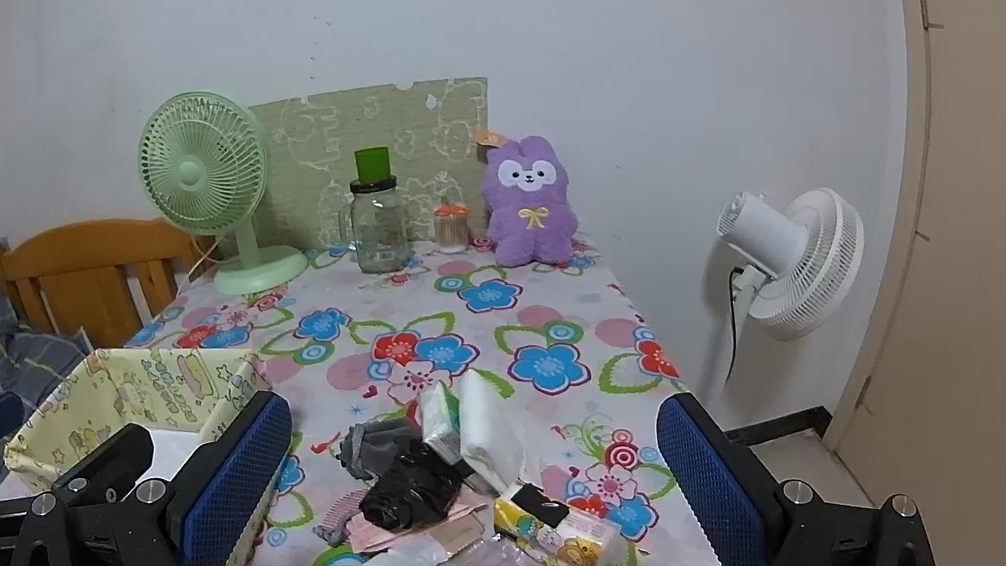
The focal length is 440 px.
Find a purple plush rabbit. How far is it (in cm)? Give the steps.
Pixel: (526, 180)
Endpoints: (490, 207), (566, 197)
Size in pixels = √((566 − 490)² + (207 − 197)²) = 77 px
Actual size ≈ 12.0 cm
Distance from the camera = focal length × actual size / size in pixels = 440 × 12.0 / 77 = 68.6 cm
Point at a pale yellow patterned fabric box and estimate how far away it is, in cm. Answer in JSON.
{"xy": [162, 388], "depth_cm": 31.5}
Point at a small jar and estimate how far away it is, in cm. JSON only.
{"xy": [450, 220], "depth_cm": 70.3}
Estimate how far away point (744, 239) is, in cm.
64.4
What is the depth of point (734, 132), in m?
0.73
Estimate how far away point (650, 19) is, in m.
0.65
